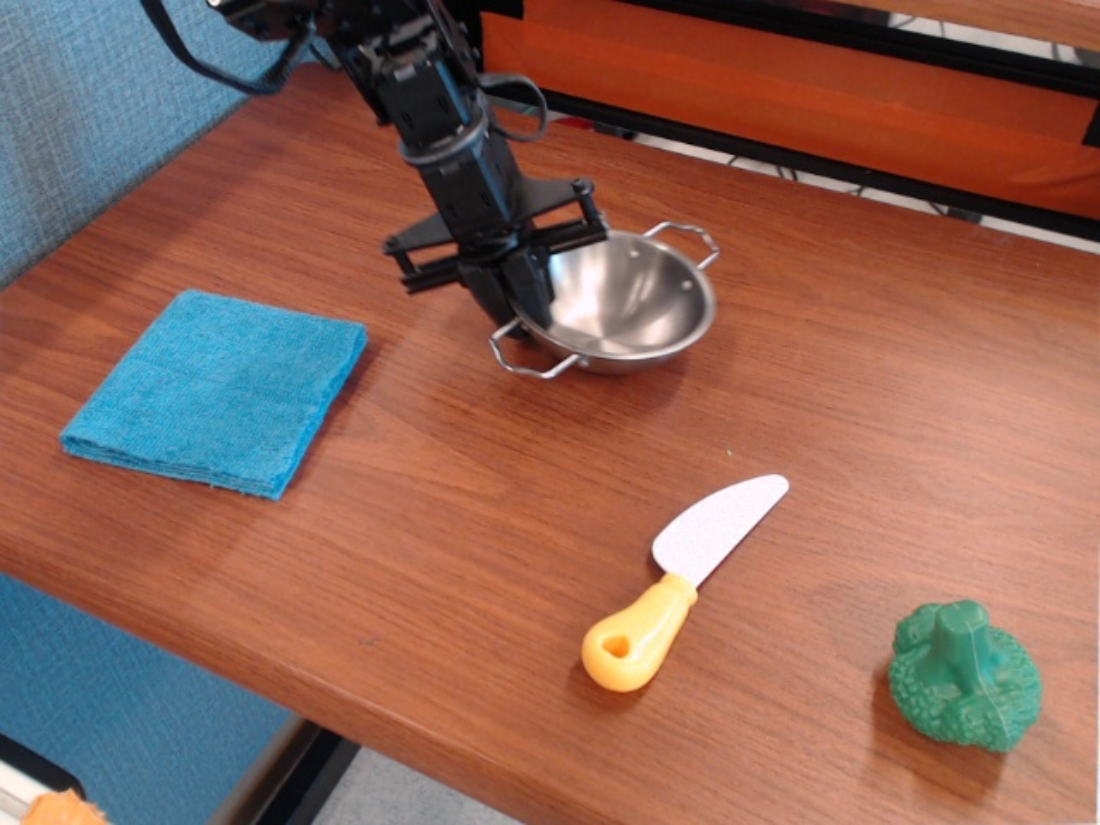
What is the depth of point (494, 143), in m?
0.455
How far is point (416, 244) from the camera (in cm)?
47.3
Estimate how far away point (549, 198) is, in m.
0.458
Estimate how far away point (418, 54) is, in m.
0.415
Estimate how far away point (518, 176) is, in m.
0.480
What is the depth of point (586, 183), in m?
0.455
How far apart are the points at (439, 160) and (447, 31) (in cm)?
5.1
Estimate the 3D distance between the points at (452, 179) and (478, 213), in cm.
2.0
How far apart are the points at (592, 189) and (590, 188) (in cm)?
0.1
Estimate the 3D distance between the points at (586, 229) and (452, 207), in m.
0.061
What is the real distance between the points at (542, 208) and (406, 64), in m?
0.084
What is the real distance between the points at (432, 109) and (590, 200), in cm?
8.1
